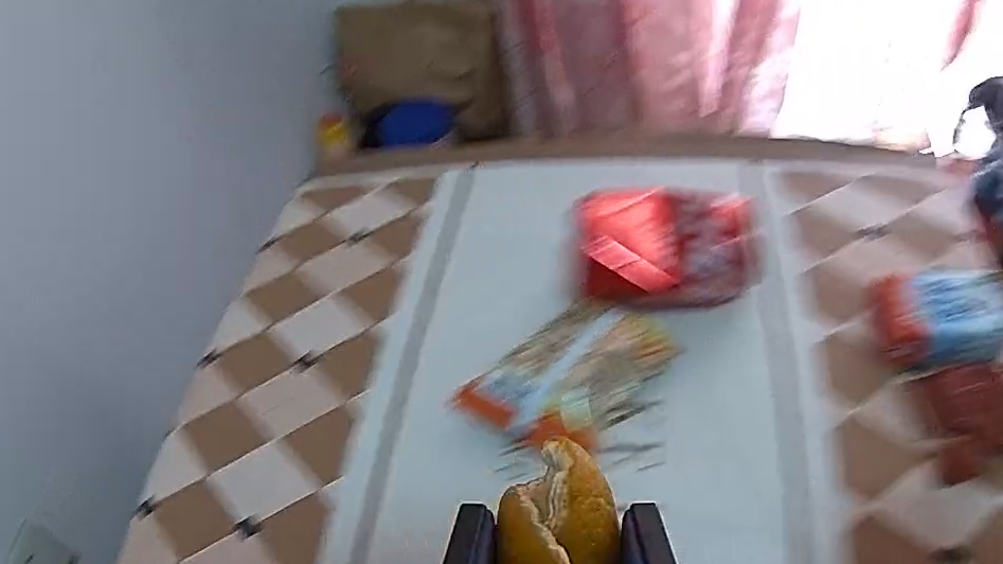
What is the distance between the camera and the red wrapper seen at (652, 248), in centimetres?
Somewhere near 37.3 centimetres.

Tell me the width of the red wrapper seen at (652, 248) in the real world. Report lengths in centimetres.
Around 10.2 centimetres across.

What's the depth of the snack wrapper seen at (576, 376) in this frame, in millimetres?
Approximately 347 millimetres.

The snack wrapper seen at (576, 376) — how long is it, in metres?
close to 0.106 metres

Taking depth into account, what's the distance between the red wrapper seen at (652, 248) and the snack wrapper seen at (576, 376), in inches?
The distance is about 3.6 inches.

